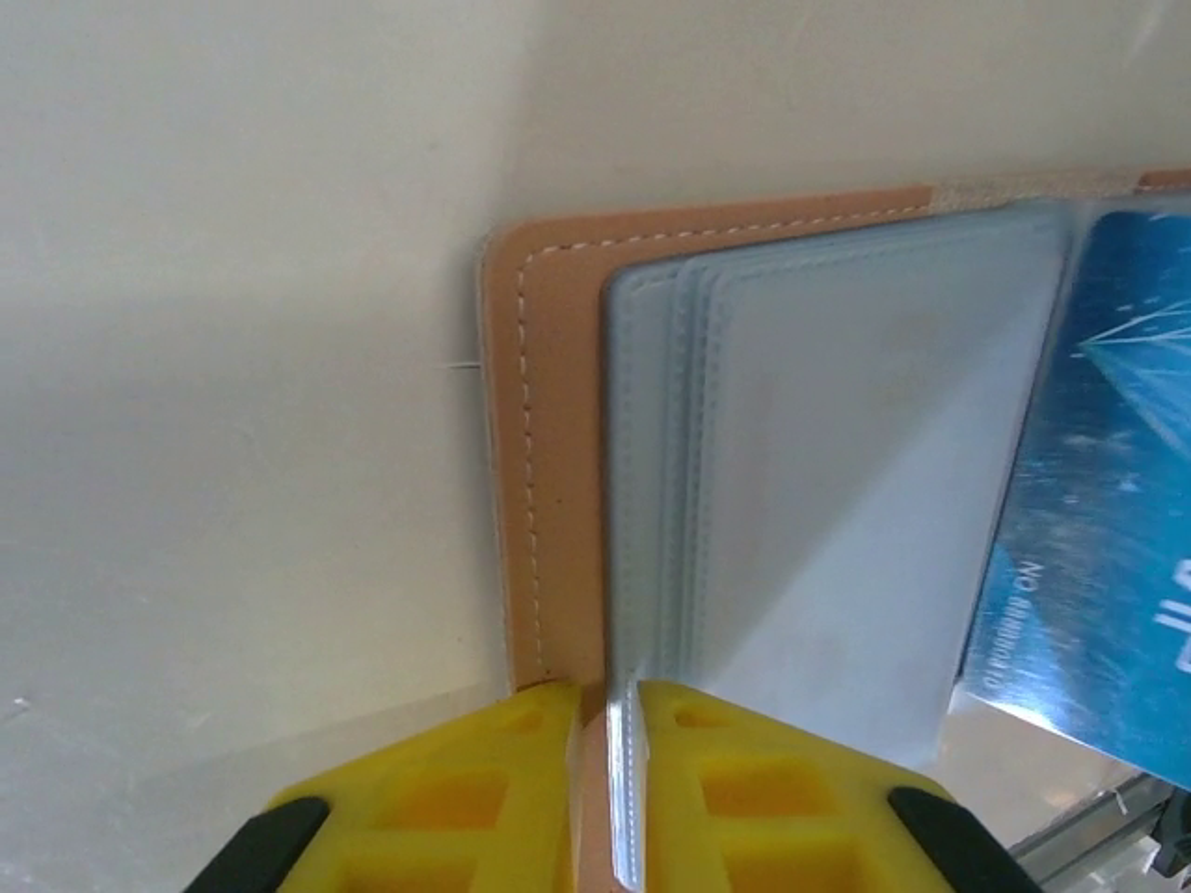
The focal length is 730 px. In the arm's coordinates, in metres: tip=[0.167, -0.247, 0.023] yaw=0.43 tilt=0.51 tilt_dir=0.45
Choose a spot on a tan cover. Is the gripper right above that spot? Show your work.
Tan cover: at (542, 467)
Spot straight below the gripper: (608, 717)
Gap right in the image ~ -0.006 m
Gap up in the image ~ 0.037 m
Image right, in the arm's axes = (cos(yaw), sin(yaw)) = (cos(0.43), sin(0.43)) = (0.909, 0.417)
Image up, in the arm's axes = (-sin(yaw), cos(yaw)) = (-0.417, 0.909)
Move = gap right * image right + gap up * image up = -0.006 * (0.909, 0.417) + 0.037 * (-0.417, 0.909) = (-0.021, 0.031) m
New position = tip + move = (0.167, -0.247) + (-0.021, 0.031) = (0.146, -0.216) m
Length of the move = sqrt((-0.021)**2 + 0.031**2) = 0.037 m
Lined up (within 0.02 m)? 0.037 >= 0.02, so no
